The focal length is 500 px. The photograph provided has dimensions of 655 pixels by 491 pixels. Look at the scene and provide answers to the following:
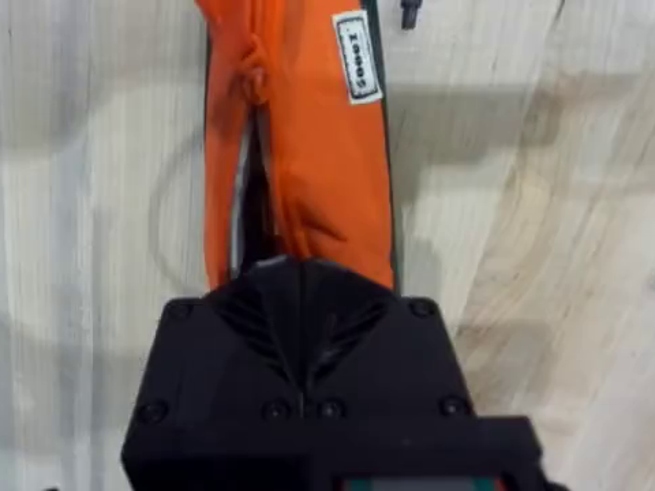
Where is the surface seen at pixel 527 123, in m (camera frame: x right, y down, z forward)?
(0.102, -0.063, 0.261)

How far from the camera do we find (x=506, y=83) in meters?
0.255

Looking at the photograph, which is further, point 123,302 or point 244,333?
point 123,302

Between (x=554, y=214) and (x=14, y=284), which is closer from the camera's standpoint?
(x=554, y=214)

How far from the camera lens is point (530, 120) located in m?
0.261

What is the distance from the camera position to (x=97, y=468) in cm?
36.0

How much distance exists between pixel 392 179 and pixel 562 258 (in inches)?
4.17

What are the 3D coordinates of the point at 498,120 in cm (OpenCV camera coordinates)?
(8.7, -6.4, 26.1)

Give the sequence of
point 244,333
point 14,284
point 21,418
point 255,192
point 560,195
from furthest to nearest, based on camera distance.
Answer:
point 21,418 > point 14,284 > point 560,195 > point 255,192 > point 244,333

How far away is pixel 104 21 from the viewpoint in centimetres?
25.0

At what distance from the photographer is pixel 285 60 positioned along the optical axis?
18.1cm

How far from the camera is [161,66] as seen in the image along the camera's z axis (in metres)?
0.257

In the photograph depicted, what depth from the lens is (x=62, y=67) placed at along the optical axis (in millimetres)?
259

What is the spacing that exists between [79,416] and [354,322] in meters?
0.279

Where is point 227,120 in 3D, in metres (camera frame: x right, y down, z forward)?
(-0.040, -0.050, 0.196)

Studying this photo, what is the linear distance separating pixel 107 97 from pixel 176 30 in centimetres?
5.4

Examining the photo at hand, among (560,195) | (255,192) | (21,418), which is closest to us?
(255,192)

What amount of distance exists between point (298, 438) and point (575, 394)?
267mm

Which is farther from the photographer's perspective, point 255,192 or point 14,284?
point 14,284

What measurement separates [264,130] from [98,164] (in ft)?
0.440

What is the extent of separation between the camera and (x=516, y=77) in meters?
0.253

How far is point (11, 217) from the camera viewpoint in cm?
29.2

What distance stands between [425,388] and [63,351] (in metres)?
0.283
